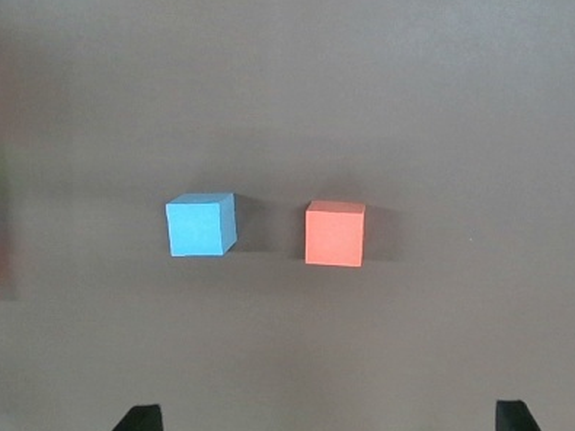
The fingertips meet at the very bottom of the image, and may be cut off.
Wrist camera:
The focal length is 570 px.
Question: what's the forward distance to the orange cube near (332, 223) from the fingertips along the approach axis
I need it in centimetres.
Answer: 44.8 cm more.

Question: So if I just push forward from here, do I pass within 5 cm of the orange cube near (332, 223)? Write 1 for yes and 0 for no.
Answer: 1

